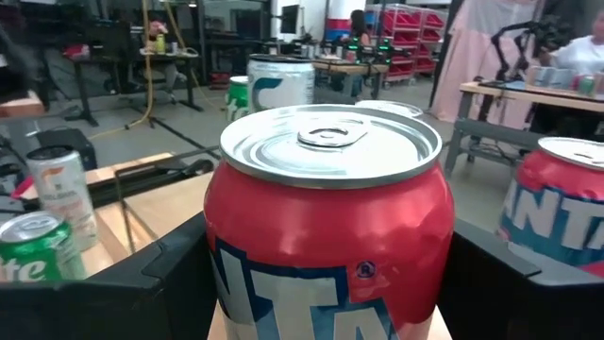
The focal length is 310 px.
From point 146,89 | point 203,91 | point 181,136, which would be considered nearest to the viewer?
point 181,136

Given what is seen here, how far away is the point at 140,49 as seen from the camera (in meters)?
3.675

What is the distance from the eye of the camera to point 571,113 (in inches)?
98.33

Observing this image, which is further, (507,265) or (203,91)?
(203,91)

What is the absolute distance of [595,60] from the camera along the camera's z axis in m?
2.018

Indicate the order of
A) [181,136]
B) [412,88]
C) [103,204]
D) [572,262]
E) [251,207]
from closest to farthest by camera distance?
1. [251,207]
2. [572,262]
3. [103,204]
4. [181,136]
5. [412,88]

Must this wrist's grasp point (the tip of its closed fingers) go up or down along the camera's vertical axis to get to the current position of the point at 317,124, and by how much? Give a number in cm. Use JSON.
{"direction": "up", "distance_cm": 3.0}

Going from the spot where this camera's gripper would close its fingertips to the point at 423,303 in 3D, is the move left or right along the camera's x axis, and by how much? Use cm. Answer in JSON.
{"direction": "right", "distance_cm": 1.7}

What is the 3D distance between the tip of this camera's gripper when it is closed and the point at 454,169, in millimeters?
3143

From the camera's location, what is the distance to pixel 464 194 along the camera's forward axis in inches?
96.92

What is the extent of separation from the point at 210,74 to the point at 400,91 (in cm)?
330.5

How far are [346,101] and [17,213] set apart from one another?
305.1 cm

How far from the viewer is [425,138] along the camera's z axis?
0.074 m

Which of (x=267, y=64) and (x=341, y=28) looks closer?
(x=267, y=64)

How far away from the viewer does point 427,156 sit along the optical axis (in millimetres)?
67

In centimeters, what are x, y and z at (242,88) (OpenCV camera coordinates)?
(-6.3, -8.6, 33.5)

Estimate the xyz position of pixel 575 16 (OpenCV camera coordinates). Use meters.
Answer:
(2.705, -1.472, 2.985)

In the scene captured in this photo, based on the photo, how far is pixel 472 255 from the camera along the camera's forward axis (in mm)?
74

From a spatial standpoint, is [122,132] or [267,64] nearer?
[267,64]

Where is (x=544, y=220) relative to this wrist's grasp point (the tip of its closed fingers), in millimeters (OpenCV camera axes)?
(127, 12, 62)

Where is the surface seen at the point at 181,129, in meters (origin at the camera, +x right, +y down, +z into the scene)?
(-1.343, -0.416, 3.466)

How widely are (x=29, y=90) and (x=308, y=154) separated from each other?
30.5 cm

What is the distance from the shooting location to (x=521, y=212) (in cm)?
18.3

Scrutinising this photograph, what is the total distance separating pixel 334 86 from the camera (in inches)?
136.35

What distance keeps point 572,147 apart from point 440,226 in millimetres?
172

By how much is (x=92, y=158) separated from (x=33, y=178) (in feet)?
5.225

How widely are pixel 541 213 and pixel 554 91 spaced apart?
2.534 meters
